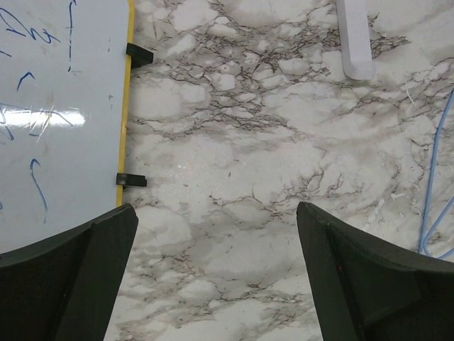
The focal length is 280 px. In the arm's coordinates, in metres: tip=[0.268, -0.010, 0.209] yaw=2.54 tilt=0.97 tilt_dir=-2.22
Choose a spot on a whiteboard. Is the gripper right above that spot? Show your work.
Whiteboard: at (57, 121)
Spot straight below the gripper: (211, 203)
Error right in the image ≈ -0.155 m
Error up in the image ≈ 0.083 m
Image right, in the arm's axes = (cos(yaw), sin(yaw)) = (cos(2.54), sin(2.54)) = (-0.824, 0.566)
Image up, in the arm's axes = (-sin(yaw), cos(yaw)) = (-0.566, -0.824)
Move = error right × image right + error up × image up = -0.155 × (-0.824, 0.566) + 0.083 × (-0.566, -0.824) = (0.081, -0.156) m
Target = tip + move = (0.268, -0.010) + (0.081, -0.156) = (0.349, -0.166) m
Distance to move = √(0.081² + (-0.156)²) = 0.176 m
Lined up (within 0.02 m)? 0.176 ≥ 0.02, so no
